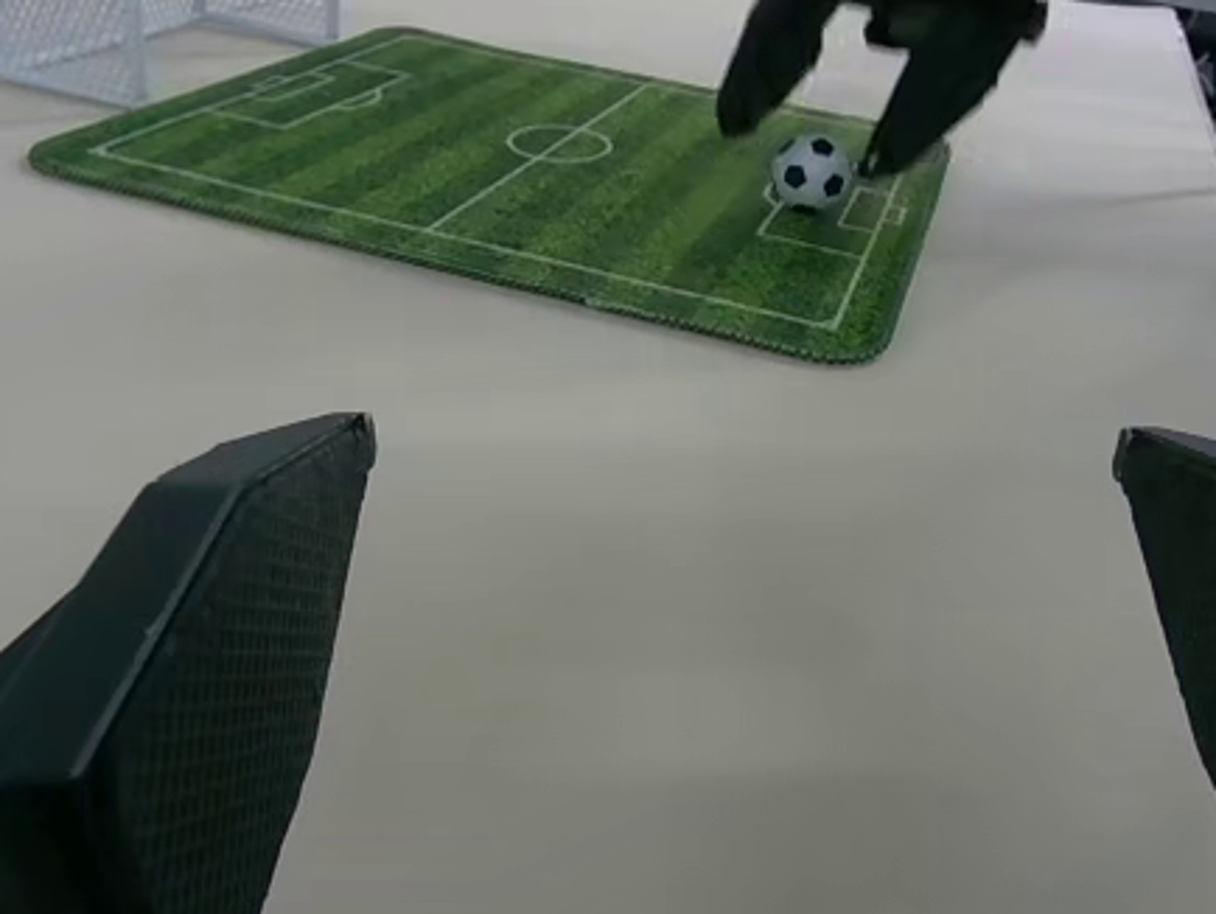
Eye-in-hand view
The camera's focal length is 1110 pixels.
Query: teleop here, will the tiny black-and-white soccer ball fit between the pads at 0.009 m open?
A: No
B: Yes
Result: A: No
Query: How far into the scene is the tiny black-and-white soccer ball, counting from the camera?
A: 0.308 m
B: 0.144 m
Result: A: 0.308 m
